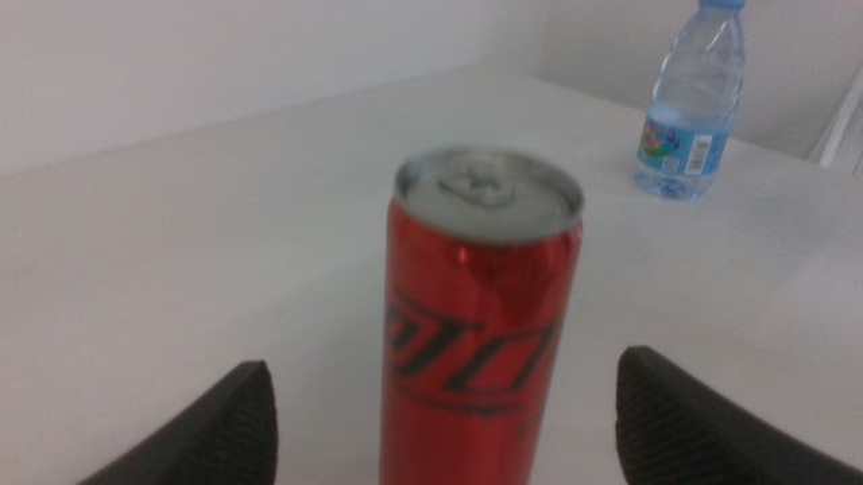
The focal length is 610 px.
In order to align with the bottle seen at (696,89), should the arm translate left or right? Right.
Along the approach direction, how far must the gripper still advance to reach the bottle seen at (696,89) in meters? 0.353 metres.
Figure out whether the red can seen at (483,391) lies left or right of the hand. Right.
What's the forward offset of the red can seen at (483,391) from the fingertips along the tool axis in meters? 0.091 metres.
